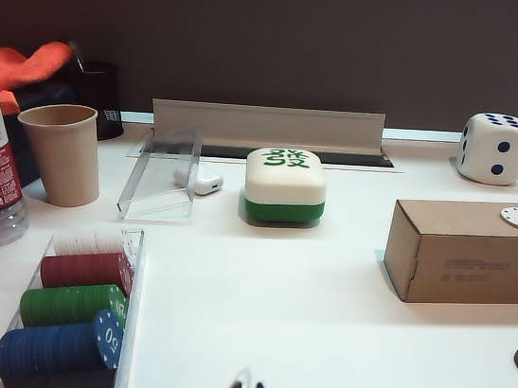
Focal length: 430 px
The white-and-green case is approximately 3.3 in in width.
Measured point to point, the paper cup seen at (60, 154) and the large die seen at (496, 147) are 20.9 in apart.
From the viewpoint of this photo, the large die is 22.9 in away.
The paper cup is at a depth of 17.1 in.
